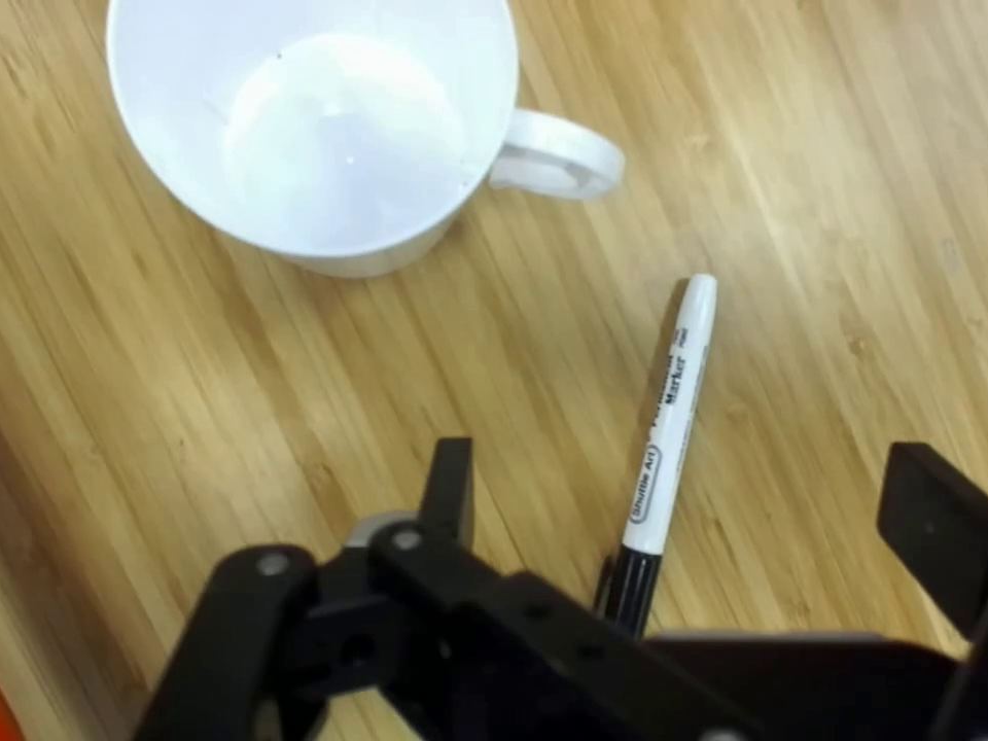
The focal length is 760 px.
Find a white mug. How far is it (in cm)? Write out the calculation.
Pixel: (324, 121)
Opposite edges: (132, 138), (604, 138)
Size in pixels = 604 − 132 = 472 px
Physical size ≈ 8.8 cm
Depth = focal length × physical size / size in pixels = 760 × 8.8 / 472 = 14.2 cm
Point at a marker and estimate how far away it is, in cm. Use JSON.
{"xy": [631, 583], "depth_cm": 22.5}
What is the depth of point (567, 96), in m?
0.23
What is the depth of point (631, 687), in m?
0.08
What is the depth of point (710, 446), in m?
0.24
